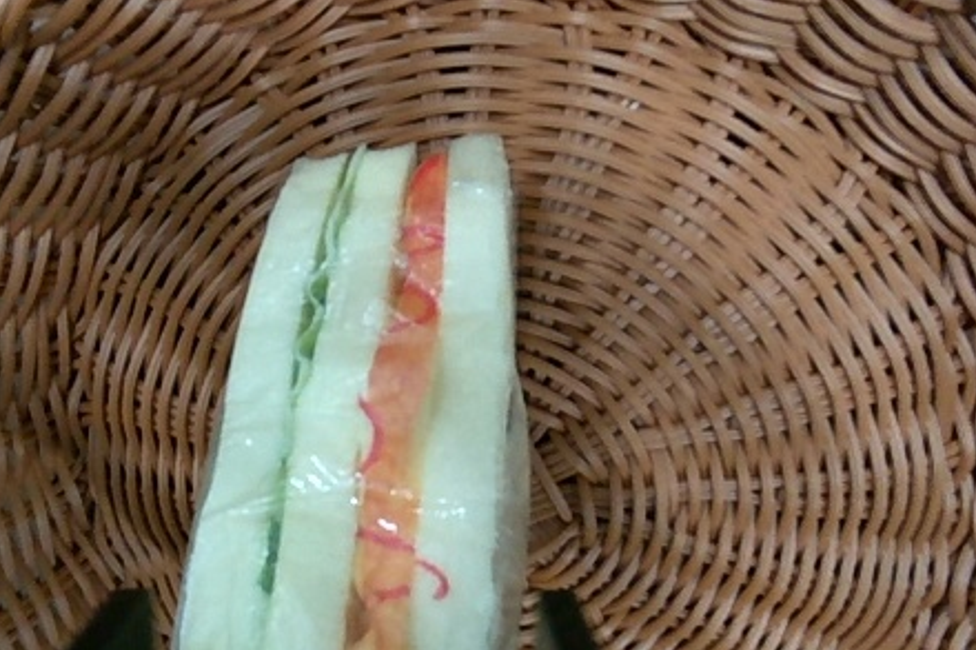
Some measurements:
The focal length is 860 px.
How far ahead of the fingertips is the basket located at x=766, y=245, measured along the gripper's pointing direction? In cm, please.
3.0 centimetres forward.
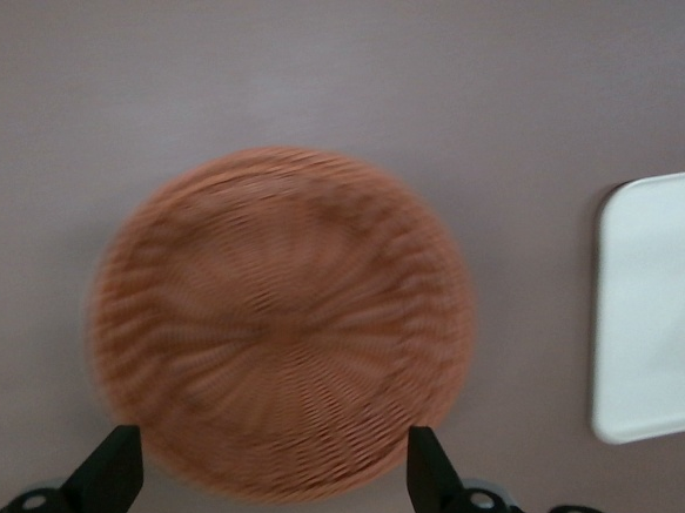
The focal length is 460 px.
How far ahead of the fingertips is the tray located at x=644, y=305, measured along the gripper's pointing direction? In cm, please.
26.9 centimetres forward.
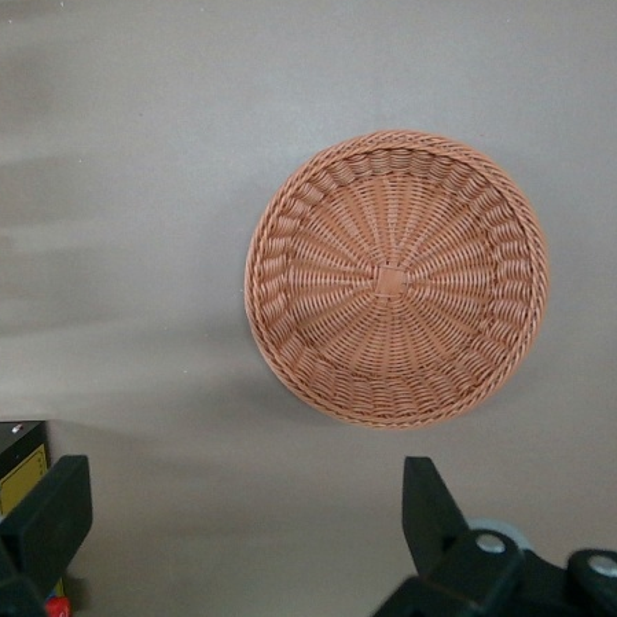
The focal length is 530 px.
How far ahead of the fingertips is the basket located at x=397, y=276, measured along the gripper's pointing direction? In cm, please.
40.1 centimetres forward.
